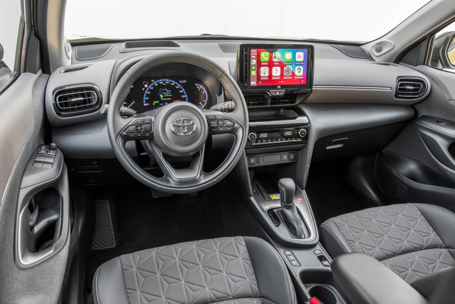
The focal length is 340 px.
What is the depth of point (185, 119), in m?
0.844
